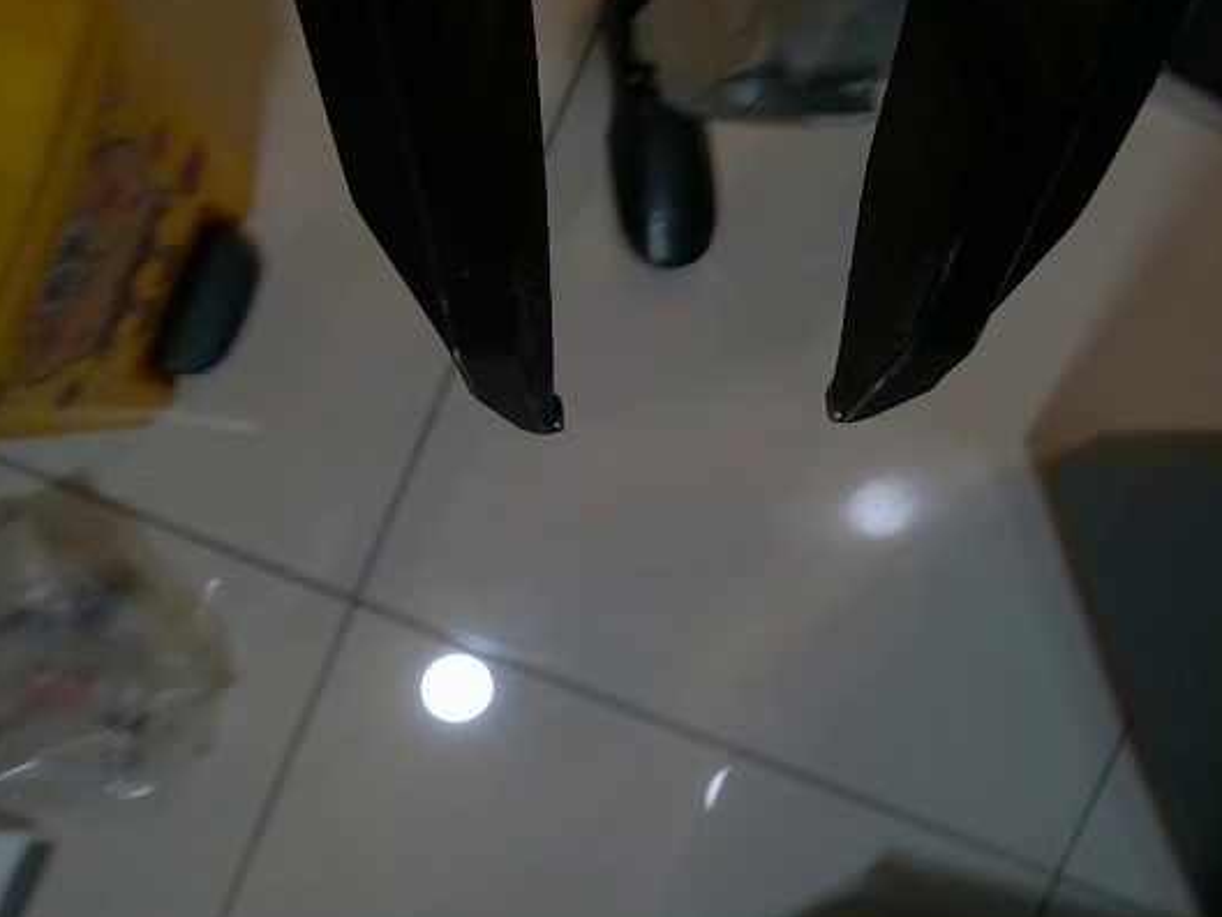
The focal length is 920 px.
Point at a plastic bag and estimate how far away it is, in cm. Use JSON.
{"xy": [40, 645], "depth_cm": 55.8}
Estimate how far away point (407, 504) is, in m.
0.636
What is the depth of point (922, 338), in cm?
8.5
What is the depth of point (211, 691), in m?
0.617
